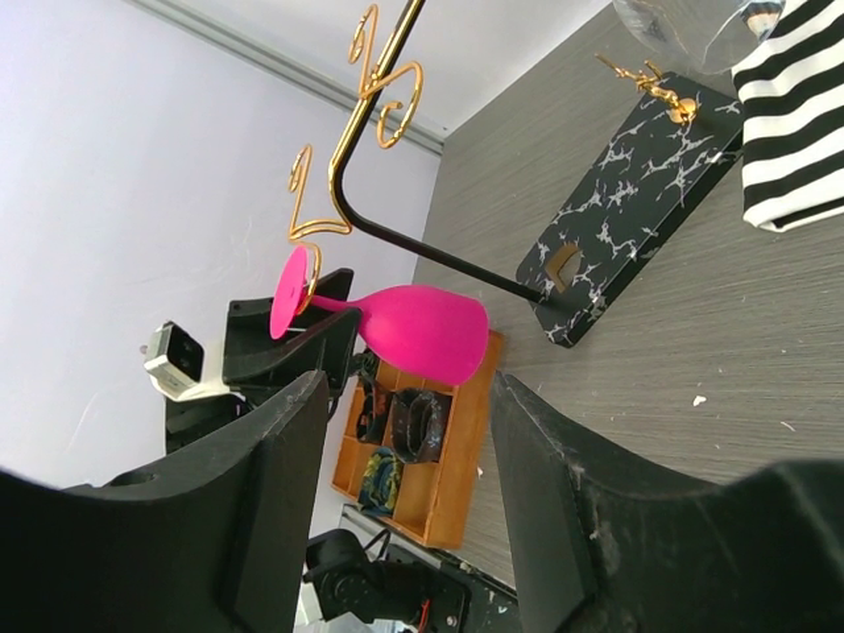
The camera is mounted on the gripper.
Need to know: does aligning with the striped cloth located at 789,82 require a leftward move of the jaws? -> no
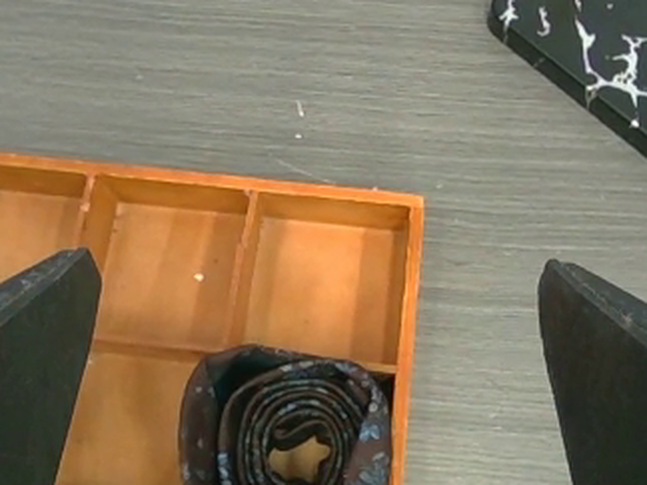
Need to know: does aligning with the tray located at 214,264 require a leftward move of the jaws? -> yes
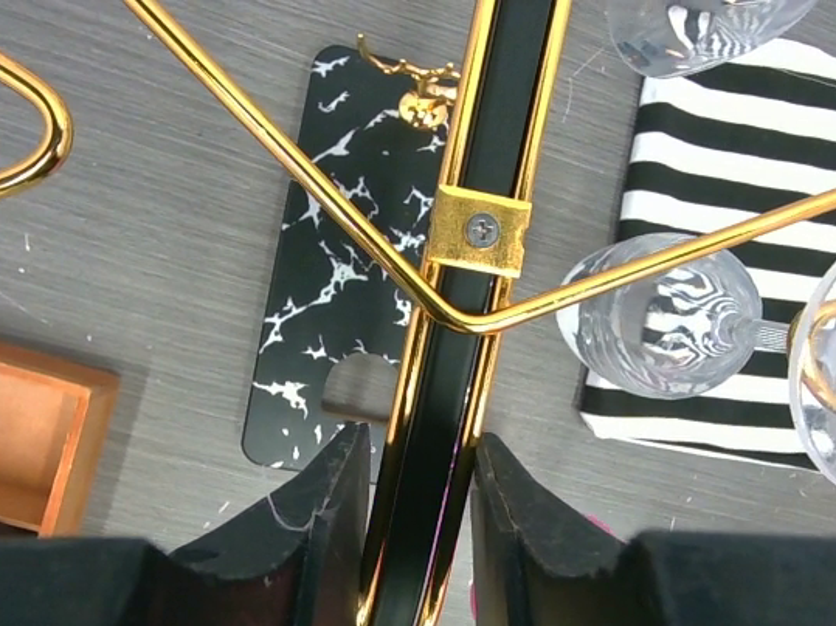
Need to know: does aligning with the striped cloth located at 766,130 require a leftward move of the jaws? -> no
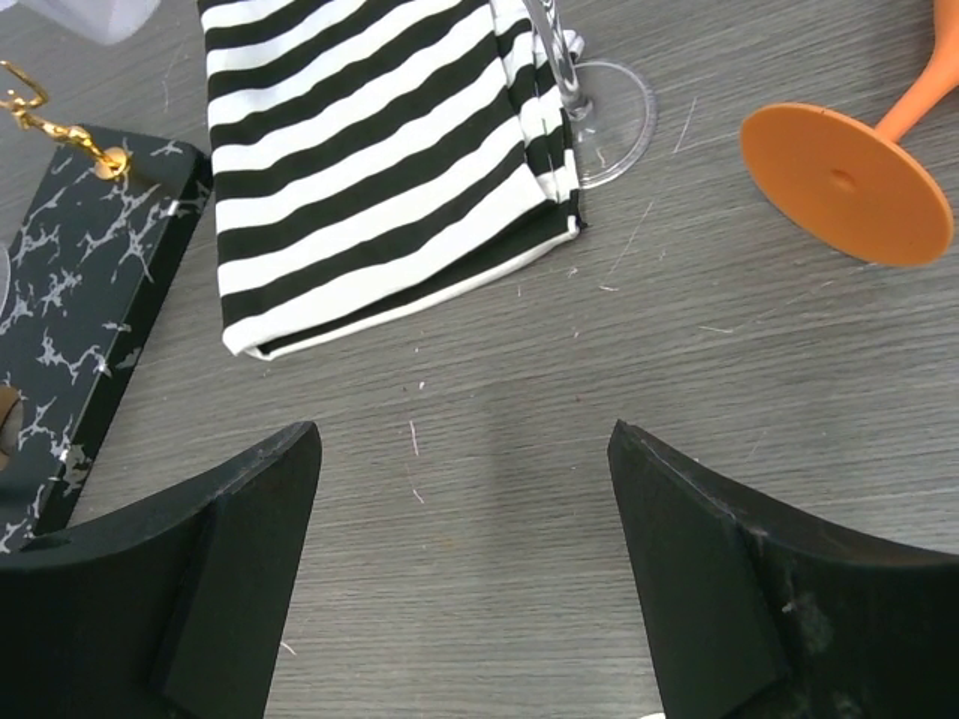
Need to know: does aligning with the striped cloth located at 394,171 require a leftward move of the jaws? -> yes
